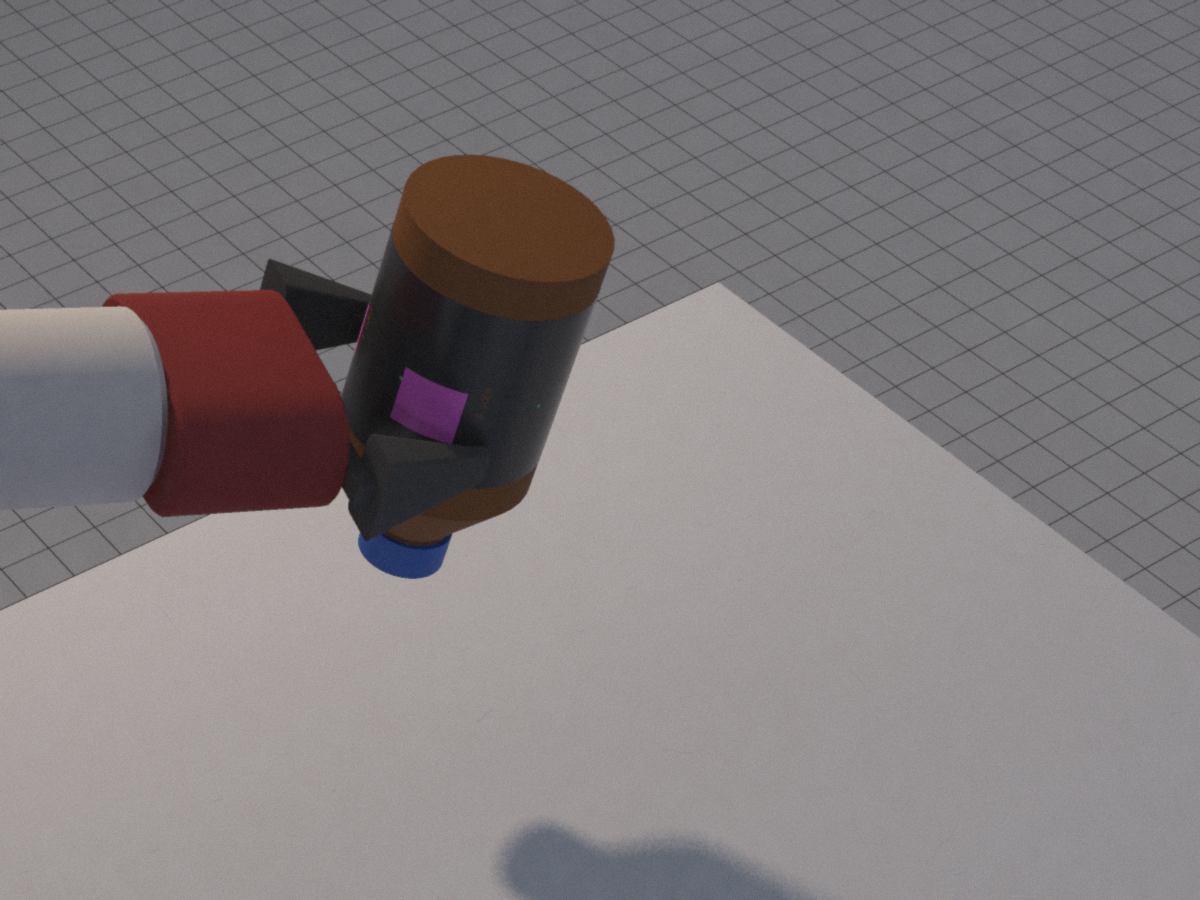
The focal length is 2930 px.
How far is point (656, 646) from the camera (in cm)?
108.3
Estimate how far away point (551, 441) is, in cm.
117.7
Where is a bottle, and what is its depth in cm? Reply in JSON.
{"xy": [474, 333], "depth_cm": 90.1}
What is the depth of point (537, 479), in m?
1.159
